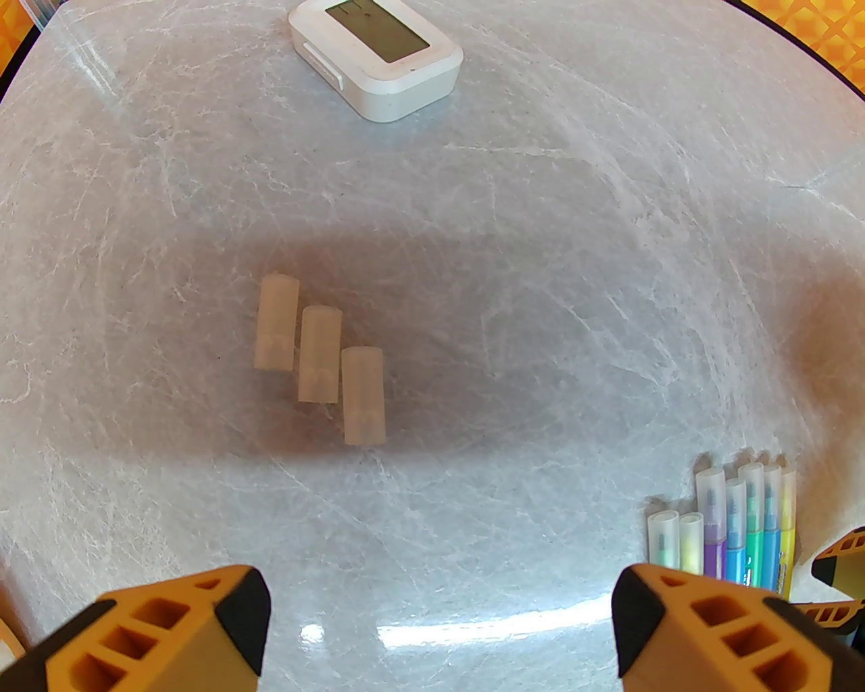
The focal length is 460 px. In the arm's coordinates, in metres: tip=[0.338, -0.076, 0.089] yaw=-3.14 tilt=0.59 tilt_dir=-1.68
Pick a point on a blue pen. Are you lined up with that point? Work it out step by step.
Blue pen: at (773, 472)
Where the gripper would land: (391, 504)
Error right in the picture: about 0.197 m
Error up in the picture: about -0.001 m
Picture right, in the arm's axes = (cos(yaw), sin(yaw)) = (cos(-3.14), sin(-3.14)) = (-1.000, -0.002)
Picture up, in the arm's axes = (-sin(yaw), cos(yaw)) = (0.002, -1.000)
Move = error right * picture right + error up * picture up = 0.197 * (-1.000, -0.002) + (-0.001) * (0.002, -1.000) = (-0.197, 0.001) m
Goal = tip + move = (0.338, -0.076) + (-0.197, 0.001) = (0.141, -0.075) m
Distance to move = sqrt((-0.197)^2 + 0.001^2) = 0.197 m
Lined up (within 0.02 m)? 0.197 >= 0.02, so no
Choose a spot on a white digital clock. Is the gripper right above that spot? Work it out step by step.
White digital clock: at (380, 54)
Where the gripper would land: (391, 504)
Error right in the picture: about -0.011 m
Error up in the picture: about 0.191 m
Picture right, in the arm's axes = (cos(yaw), sin(yaw)) = (cos(-3.14), sin(-3.14)) = (-1.000, -0.002)
Picture up, in the arm's axes = (-sin(yaw), cos(yaw)) = (0.002, -1.000)
Move = error right * picture right + error up * picture up = -0.011 * (-1.000, -0.002) + 0.191 * (0.002, -1.000) = (0.011, -0.191) m
Goal = tip + move = (0.338, -0.076) + (0.011, -0.191) = (0.349, -0.267) m
Distance to move = sqrt(0.011^2 + (-0.191)^2) = 0.191 m
Lined up (within 0.02 m)? 0.191 >= 0.02, so no
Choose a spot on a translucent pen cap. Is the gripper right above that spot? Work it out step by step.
Translucent pen cap: at (710, 481)
Where the gripper would land: (391, 504)
Error right in the picture: about 0.148 m
Error up in the picture: about 0.000 m
Picture right, in the arm's axes = (cos(yaw), sin(yaw)) = (cos(-3.14), sin(-3.14)) = (-1.000, -0.002)
Picture up, in the arm's axes = (-sin(yaw), cos(yaw)) = (0.002, -1.000)
Move = error right * picture right + error up * picture up = 0.148 * (-1.000, -0.002) + 0.000 * (0.002, -1.000) = (-0.148, 0.000) m
Goal = tip + move = (0.338, -0.076) + (-0.148, 0.000) = (0.190, -0.076) m
Distance to move = sqrt((-0.148)^2 + 0.000^2) = 0.148 m
Lined up (within 0.02 m)? 0.148 >= 0.02, so no
